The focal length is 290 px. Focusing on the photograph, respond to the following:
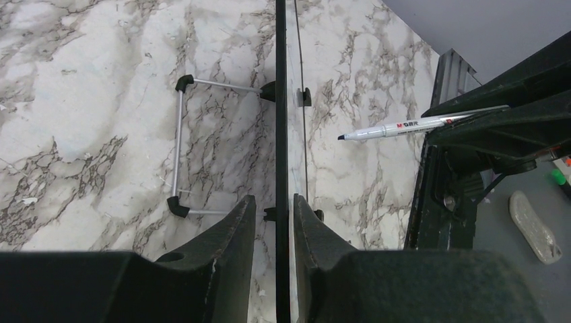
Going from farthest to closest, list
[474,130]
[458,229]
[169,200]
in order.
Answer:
1. [458,229]
2. [169,200]
3. [474,130]

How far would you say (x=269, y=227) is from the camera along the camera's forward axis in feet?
1.083

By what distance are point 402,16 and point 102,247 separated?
0.703 metres

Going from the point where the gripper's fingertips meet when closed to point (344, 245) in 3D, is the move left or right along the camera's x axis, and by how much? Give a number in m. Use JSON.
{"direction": "right", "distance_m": 0.023}

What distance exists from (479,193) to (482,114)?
0.418 meters

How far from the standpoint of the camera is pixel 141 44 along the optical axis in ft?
1.067

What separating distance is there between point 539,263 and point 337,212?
492 mm

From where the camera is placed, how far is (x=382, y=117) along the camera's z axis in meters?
0.490

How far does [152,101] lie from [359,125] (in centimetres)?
29.4

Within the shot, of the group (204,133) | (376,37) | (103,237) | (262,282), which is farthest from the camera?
(376,37)

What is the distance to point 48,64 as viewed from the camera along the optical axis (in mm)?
274

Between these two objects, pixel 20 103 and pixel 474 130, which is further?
pixel 20 103

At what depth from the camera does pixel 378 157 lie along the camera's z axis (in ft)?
1.490

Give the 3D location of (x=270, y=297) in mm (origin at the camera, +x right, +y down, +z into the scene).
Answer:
(-19, 139, 305)

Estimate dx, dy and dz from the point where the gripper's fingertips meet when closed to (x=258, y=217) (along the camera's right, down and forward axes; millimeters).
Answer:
(-26, 39, 178)

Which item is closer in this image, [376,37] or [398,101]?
[398,101]

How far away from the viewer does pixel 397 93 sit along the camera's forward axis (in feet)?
1.749

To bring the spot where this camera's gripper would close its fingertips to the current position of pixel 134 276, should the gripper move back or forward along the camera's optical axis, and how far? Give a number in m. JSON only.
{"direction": "back", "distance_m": 0.113}

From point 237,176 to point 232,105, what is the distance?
0.297 ft

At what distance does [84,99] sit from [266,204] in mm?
212

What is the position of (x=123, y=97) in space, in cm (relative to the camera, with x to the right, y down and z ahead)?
(-16.9, -6.9, 29.7)

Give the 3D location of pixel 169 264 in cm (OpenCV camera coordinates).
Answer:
(-2.7, 2.2, 6.6)

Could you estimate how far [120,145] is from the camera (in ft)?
0.926

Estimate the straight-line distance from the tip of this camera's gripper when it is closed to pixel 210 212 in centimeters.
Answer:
16.8

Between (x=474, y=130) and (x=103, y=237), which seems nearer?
(x=474, y=130)

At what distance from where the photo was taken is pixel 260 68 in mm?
397

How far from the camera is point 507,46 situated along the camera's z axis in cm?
63.1
